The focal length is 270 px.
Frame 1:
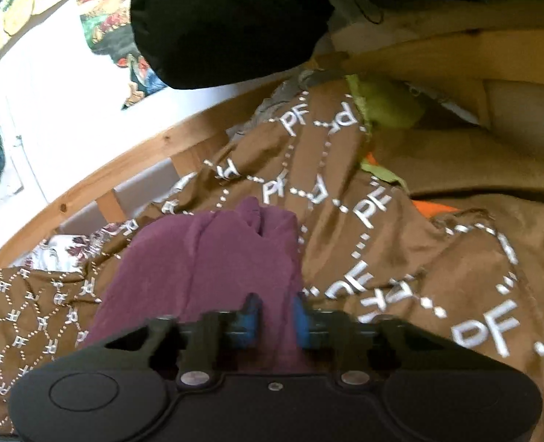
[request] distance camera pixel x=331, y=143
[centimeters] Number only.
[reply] 23.2
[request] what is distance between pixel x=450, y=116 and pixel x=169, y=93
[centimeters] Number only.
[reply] 51.5
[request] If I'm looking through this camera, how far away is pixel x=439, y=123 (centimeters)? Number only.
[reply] 23.6
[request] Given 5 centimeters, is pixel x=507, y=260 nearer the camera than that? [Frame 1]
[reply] No
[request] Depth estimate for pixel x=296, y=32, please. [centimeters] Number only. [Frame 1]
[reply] 23.9
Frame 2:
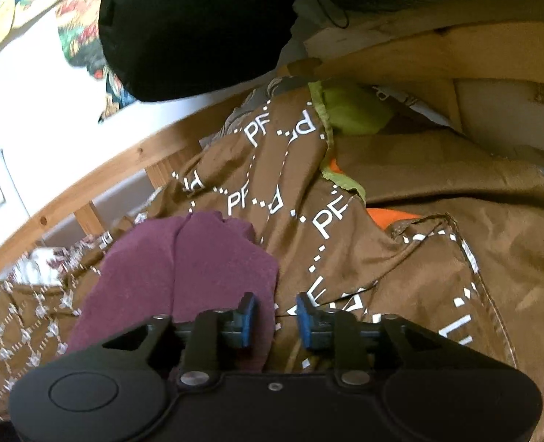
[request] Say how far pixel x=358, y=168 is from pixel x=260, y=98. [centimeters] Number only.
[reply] 22.3
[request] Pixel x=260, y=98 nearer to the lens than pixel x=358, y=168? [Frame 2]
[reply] No
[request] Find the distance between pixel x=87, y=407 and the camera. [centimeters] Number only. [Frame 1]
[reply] 3.6
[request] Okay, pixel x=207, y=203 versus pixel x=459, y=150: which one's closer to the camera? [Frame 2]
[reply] pixel x=459, y=150
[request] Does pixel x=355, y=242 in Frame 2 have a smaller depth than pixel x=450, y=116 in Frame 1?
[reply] Yes
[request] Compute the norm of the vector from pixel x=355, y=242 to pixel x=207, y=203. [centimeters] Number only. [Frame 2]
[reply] 19.7
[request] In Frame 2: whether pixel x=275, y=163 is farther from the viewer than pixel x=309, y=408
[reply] Yes
